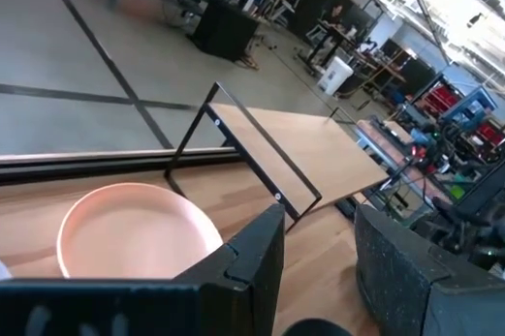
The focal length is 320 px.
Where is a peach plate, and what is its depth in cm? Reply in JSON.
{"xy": [138, 232], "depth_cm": 38.2}
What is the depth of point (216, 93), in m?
0.407
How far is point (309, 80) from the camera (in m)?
5.077
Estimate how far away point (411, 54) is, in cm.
435.8
